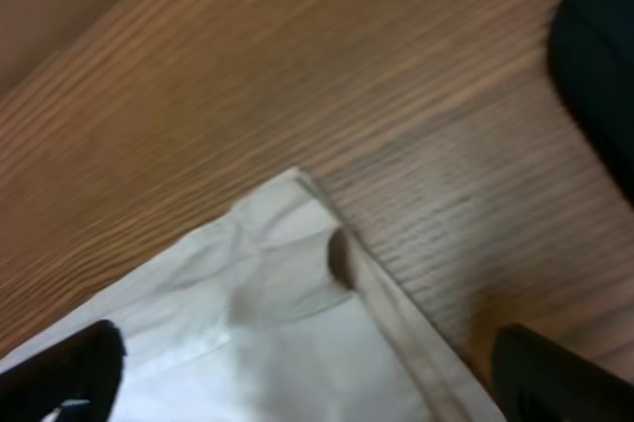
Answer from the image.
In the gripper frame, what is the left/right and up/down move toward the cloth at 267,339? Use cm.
The gripper should go 1.7 cm left and 5.6 cm down.
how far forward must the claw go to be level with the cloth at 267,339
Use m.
Around 0.059 m to go.
